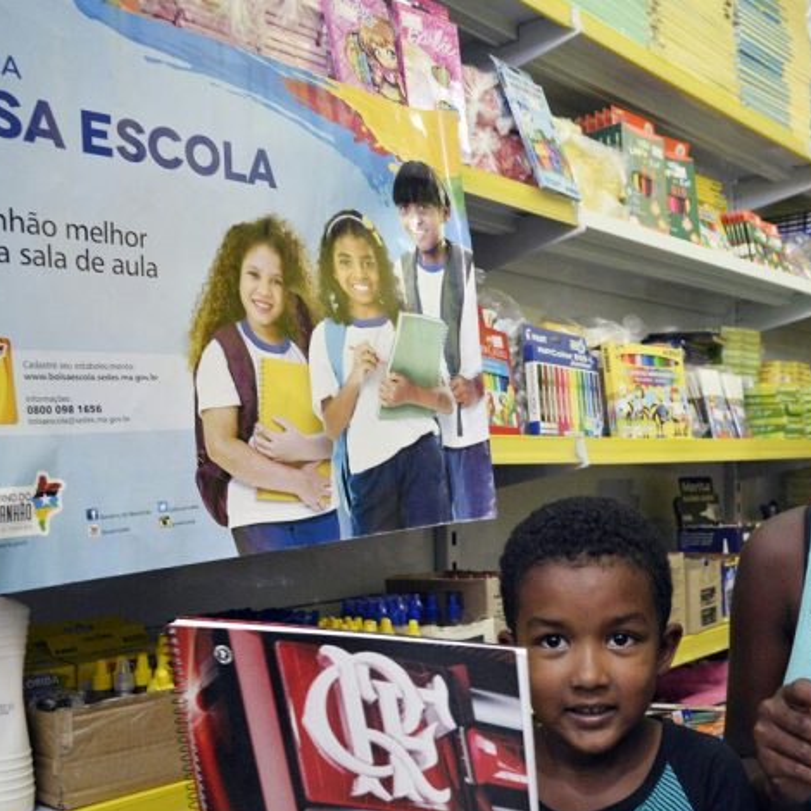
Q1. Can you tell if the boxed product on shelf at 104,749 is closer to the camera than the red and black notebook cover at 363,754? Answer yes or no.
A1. no

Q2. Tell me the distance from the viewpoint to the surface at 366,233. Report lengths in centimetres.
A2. 124.9

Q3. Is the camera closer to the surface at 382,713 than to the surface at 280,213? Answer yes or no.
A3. yes

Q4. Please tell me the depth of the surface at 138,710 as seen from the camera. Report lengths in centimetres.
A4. 100.5

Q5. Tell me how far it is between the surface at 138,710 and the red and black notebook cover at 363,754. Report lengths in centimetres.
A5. 34.4

